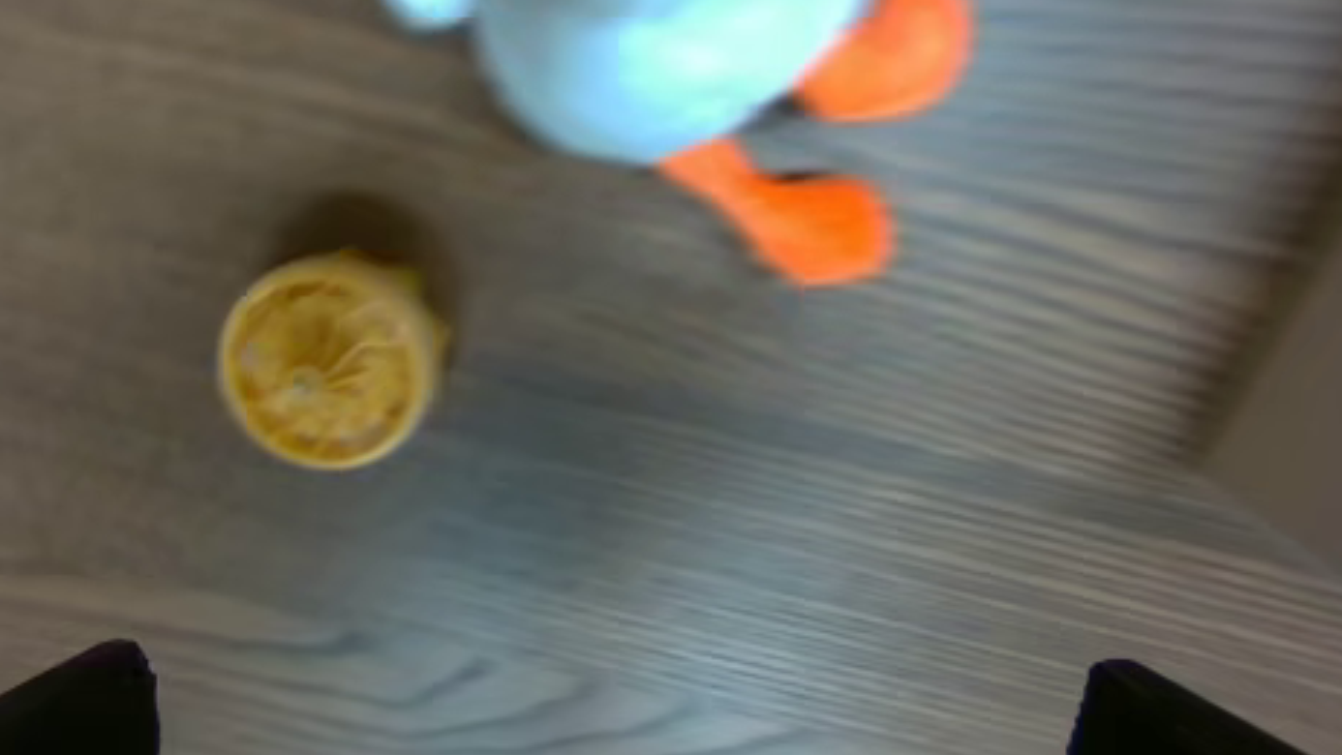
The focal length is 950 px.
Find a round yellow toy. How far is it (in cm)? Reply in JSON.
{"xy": [332, 341], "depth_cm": 22.4}
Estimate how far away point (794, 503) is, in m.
0.256
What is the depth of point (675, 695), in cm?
27.2
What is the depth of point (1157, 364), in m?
0.242
